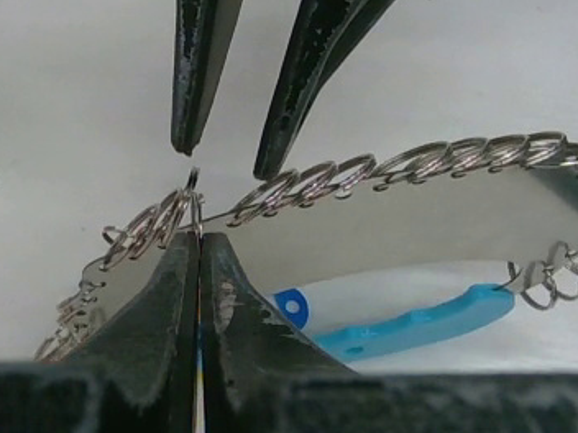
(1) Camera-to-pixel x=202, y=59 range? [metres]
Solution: 0.142 metres or so.
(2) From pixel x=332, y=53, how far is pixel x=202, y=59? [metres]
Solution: Around 0.029 metres, point to point.
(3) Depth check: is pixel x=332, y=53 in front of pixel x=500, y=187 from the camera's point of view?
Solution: yes
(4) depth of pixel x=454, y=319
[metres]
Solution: Estimated at 0.243 metres.
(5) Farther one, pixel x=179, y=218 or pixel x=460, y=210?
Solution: Pixel x=460, y=210 is more distant.
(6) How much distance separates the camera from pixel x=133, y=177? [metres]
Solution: Roughly 0.304 metres.
